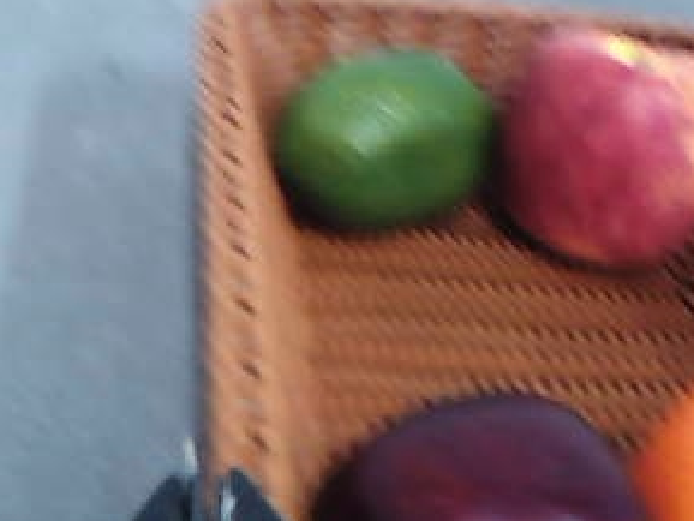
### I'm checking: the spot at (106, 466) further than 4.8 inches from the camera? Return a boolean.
true

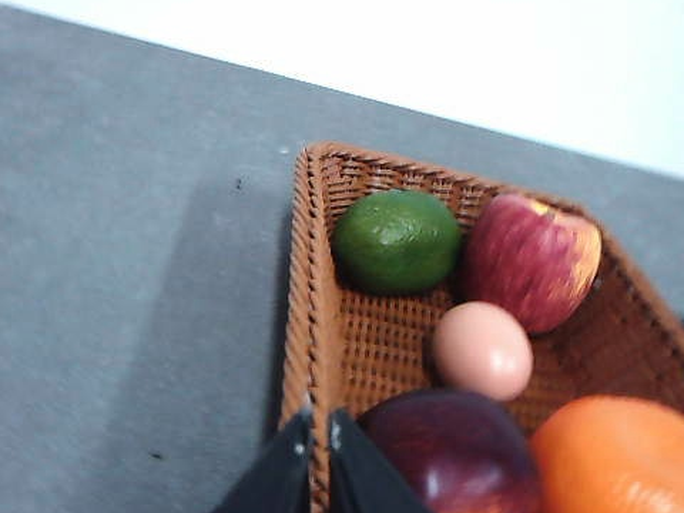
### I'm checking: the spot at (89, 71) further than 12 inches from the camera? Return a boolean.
true

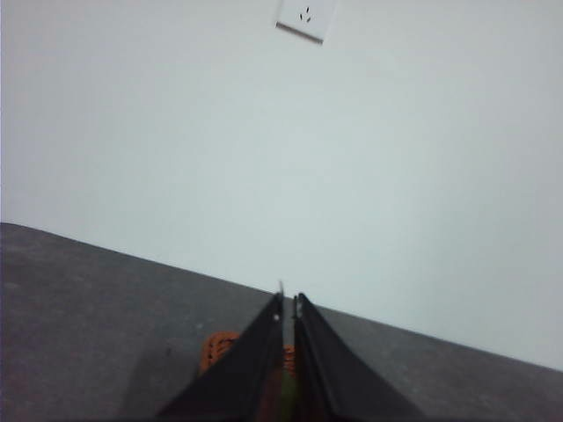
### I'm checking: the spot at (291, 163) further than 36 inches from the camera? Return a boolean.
false

